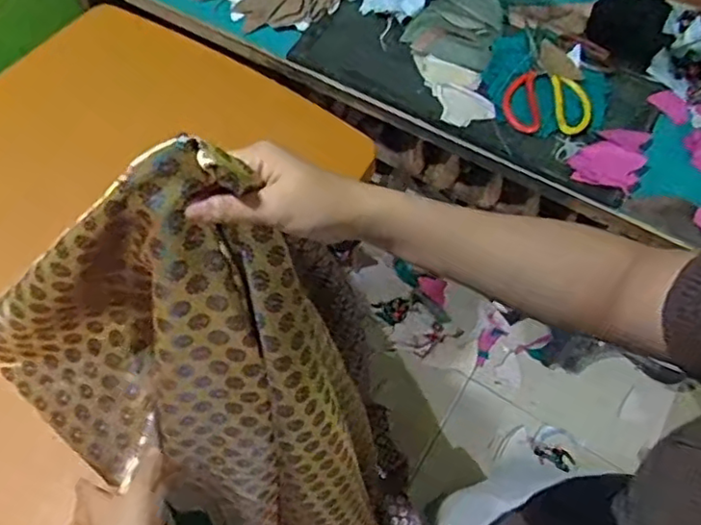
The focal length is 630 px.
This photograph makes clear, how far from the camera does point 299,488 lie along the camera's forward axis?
601mm

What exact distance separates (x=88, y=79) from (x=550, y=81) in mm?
650

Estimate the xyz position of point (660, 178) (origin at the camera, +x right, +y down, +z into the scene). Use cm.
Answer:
(42.7, -11.6, 87.1)

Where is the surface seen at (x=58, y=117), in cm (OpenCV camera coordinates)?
(-39.7, -19.7, 85.8)

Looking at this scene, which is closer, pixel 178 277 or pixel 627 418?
pixel 178 277

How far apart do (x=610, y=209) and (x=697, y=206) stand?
0.378 feet

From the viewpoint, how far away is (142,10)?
3.508 ft

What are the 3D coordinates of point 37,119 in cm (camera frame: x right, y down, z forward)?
(-42.2, -19.2, 85.0)

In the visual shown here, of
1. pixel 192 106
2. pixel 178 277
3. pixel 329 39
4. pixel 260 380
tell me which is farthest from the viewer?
pixel 329 39

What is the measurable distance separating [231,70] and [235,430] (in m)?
0.512

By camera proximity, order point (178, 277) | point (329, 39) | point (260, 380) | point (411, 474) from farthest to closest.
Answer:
point (411, 474) > point (329, 39) > point (260, 380) > point (178, 277)

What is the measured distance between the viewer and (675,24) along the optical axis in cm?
94.9

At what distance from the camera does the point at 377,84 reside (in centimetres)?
93.0

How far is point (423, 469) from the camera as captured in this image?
1.254 m

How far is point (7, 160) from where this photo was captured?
849 millimetres

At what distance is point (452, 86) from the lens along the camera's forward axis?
0.931m

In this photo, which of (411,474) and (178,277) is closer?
(178,277)

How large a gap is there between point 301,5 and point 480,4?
0.274 m

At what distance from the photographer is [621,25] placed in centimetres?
100.6

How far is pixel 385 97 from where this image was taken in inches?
36.61

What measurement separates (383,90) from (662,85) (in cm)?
41.8

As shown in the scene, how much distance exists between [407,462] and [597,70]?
0.795 metres

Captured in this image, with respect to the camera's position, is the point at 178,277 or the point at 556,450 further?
the point at 556,450
